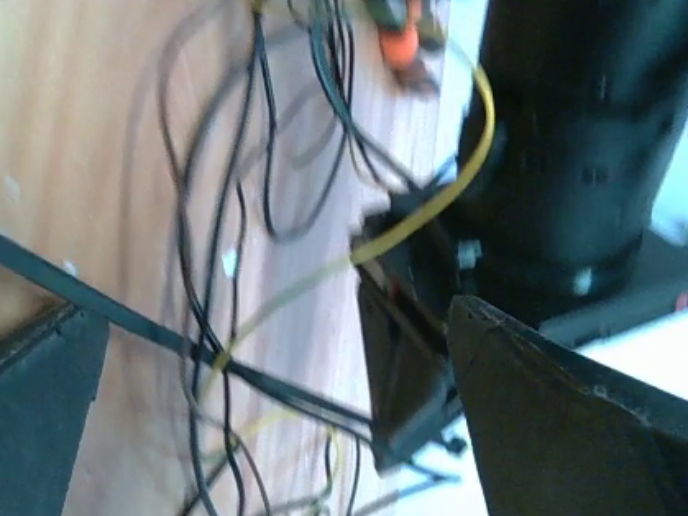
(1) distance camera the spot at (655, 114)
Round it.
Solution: Depth: 0.16 m.
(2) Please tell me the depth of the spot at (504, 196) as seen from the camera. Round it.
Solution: Close to 0.18 m.
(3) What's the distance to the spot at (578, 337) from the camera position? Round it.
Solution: The spot at (578, 337) sits about 0.19 m away.
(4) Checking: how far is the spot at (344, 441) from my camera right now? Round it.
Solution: Maybe 0.41 m.
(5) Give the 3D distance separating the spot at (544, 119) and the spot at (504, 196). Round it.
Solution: Best guess: 0.03 m.
